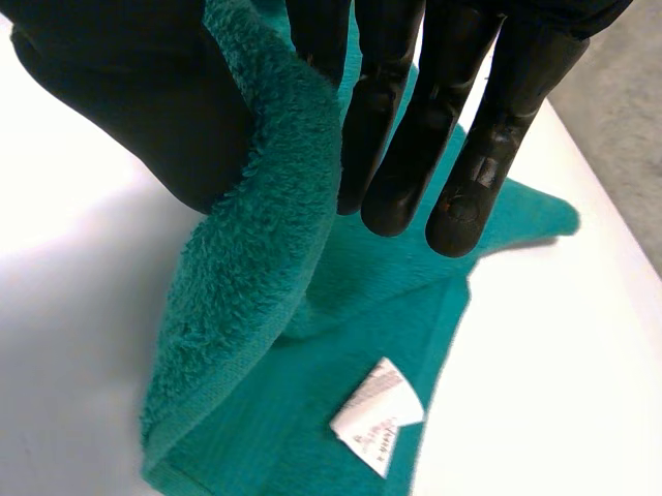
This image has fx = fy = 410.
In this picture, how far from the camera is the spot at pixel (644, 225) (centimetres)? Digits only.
56.9
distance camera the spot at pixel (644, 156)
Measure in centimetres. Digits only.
55.4
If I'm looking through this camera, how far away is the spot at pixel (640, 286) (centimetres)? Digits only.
51.6
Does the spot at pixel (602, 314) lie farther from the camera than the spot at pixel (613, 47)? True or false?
false
